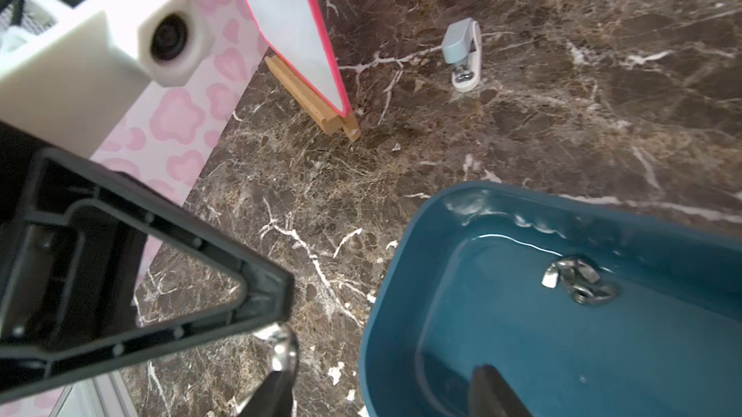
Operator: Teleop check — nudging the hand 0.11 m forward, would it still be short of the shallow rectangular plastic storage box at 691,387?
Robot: no
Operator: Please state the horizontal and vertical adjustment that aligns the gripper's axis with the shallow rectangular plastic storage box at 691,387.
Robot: right: 17.5 cm, then down: 8.6 cm
